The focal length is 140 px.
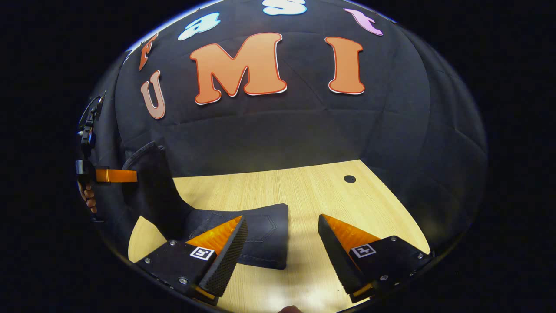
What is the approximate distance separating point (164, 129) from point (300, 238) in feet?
2.729

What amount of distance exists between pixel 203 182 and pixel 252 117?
43.9cm

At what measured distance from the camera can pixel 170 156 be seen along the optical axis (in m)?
0.627

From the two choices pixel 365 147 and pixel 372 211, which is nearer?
pixel 372 211

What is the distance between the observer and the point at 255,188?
560mm

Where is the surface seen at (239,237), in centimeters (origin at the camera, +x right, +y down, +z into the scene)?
(-3.8, 8.6, 11.4)

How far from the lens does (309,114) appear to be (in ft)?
1.633

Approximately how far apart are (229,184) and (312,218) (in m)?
0.395

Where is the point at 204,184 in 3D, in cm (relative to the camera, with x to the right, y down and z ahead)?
(-36.5, 13.8, 60.7)

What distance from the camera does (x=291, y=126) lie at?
52.7 centimetres

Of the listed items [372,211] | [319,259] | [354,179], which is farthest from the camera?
[354,179]

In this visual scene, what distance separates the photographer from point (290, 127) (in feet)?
1.744

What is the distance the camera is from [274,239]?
281 millimetres

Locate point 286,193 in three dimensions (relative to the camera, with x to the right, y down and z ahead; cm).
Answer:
(3.0, 14.3, 51.8)

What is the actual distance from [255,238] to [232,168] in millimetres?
445

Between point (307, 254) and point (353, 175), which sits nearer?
point (307, 254)

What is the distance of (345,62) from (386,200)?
61.1 cm

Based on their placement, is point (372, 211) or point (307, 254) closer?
point (307, 254)

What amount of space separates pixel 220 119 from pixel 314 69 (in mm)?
423

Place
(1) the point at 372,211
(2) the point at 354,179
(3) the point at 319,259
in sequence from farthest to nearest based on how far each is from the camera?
(2) the point at 354,179 → (1) the point at 372,211 → (3) the point at 319,259

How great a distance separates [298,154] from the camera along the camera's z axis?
2.004 ft

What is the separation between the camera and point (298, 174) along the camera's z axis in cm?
60.8

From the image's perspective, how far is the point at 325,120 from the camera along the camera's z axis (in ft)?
1.676
